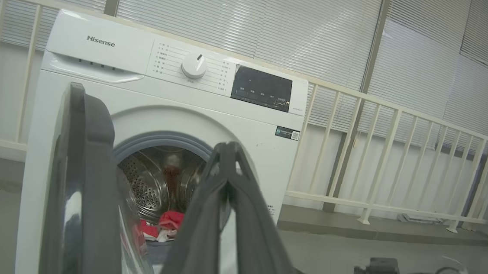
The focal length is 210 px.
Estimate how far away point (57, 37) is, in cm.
40.7
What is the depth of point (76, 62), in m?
0.42
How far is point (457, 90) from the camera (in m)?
1.71
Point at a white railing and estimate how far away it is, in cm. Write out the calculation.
Pixel: (368, 203)
Edge pixels: (350, 205), (383, 100)
Size in pixels = sqrt((383 - 350)**2 + (205 - 100)**2) = 110 px
Actual size ~ 87.2 cm
Depth = focal length * actual size / size in pixels = 210 * 87.2 / 110 = 166.5 cm
